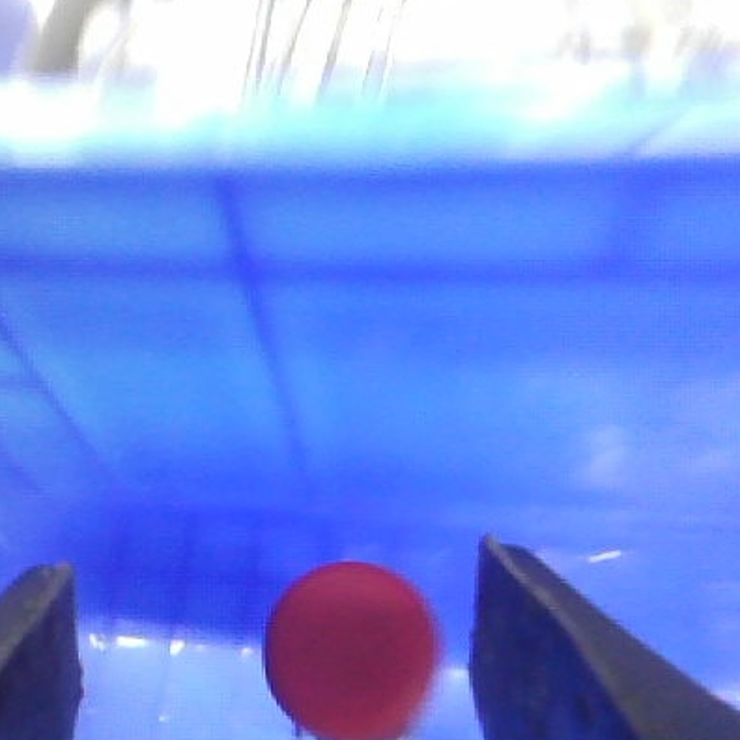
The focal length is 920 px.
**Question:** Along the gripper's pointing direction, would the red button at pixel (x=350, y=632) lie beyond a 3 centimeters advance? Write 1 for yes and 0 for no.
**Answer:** 1

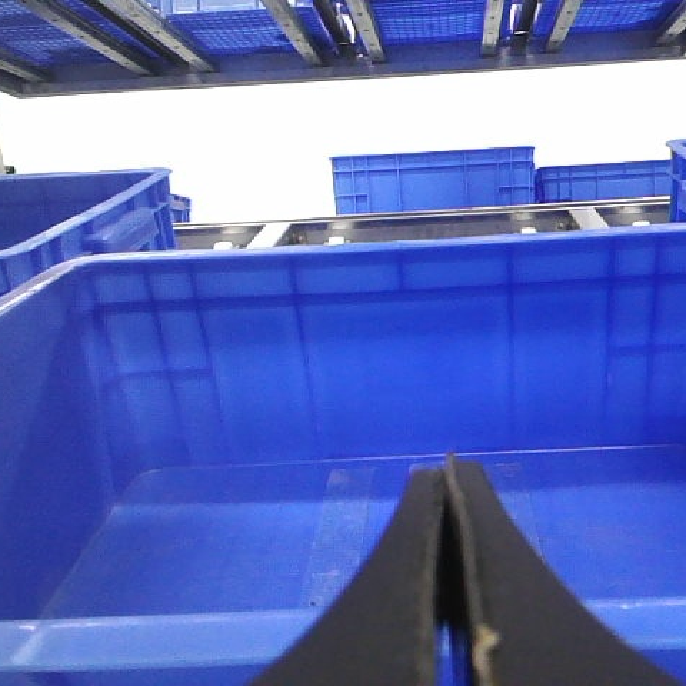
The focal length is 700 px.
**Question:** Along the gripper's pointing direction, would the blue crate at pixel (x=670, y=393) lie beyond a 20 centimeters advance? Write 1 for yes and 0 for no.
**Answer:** 1

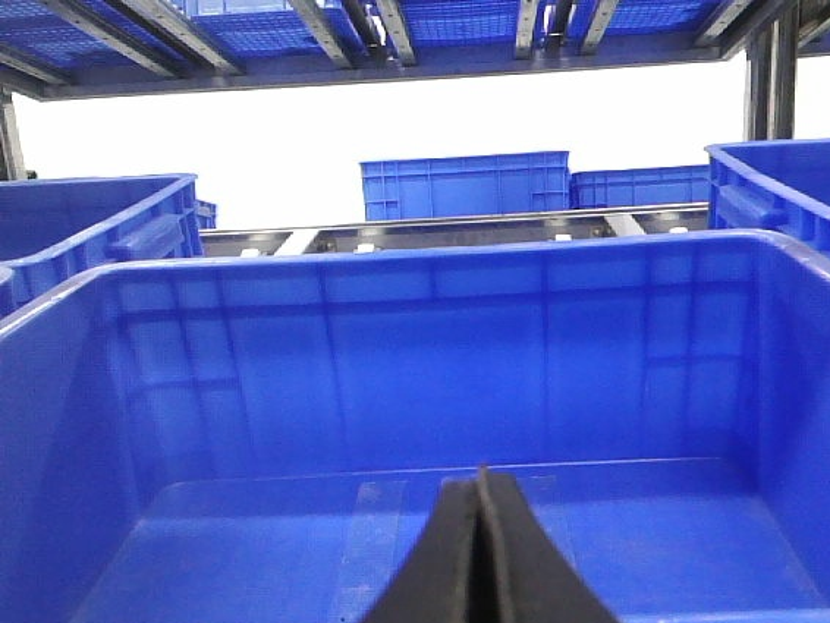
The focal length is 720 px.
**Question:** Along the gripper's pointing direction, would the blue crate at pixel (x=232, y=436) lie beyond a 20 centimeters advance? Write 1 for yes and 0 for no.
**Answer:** 1

